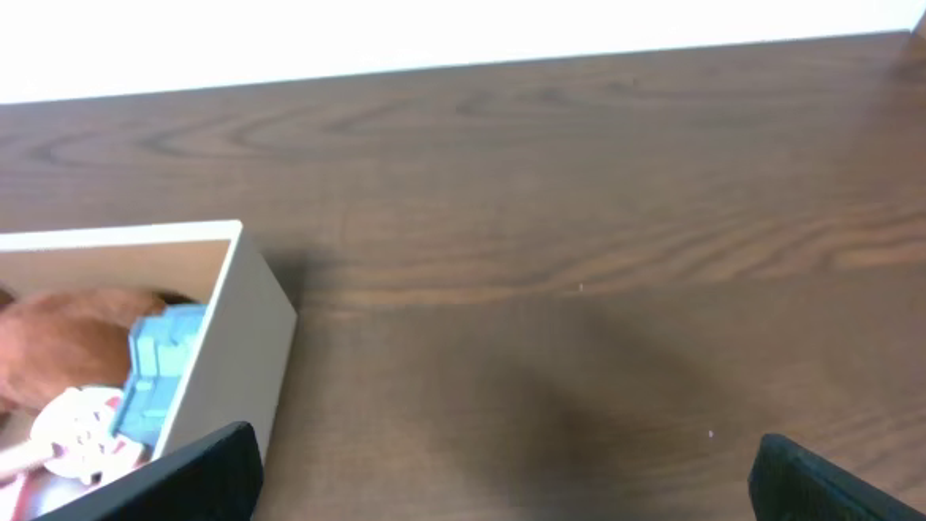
Q: Sideways, where's the brown plush located at [65, 330] compared to the fingertips? Tell me briefly.
A: Best guess: 242 mm to the left.
